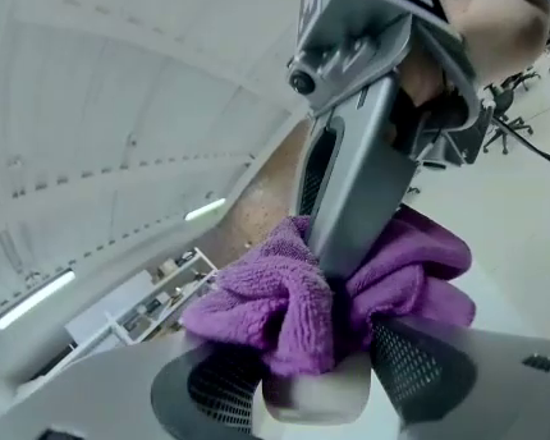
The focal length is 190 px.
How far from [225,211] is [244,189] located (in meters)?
0.866

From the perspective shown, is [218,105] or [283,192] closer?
[218,105]

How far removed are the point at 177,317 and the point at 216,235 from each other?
10.106 ft

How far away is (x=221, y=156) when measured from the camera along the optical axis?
3.725 m

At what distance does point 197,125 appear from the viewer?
8.331 ft

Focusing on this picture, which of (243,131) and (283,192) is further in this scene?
(283,192)

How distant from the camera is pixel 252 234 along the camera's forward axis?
526.7 cm

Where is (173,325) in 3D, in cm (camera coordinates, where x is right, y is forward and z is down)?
(-160.2, 271.3, 158.6)

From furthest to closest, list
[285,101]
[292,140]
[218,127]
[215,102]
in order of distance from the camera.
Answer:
[292,140], [285,101], [218,127], [215,102]

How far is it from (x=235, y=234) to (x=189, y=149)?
9.912 feet

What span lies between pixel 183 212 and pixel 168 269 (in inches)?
62.62

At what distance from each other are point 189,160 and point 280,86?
197.0cm

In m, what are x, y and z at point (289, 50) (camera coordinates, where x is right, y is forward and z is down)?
(0.098, 2.278, -2.457)

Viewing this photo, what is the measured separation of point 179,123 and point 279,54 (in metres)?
1.650

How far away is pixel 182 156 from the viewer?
2.848 meters

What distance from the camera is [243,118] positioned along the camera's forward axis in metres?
3.179

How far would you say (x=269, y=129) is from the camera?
4.237 meters

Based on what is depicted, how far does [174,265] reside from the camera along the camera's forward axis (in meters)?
3.236

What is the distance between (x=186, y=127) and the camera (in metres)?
2.404

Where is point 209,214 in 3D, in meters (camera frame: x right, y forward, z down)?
(-1.813, 5.369, -0.154)

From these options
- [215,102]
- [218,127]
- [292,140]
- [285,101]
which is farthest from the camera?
[292,140]

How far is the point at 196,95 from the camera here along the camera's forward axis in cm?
205.1

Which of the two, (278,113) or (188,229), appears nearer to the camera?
(278,113)
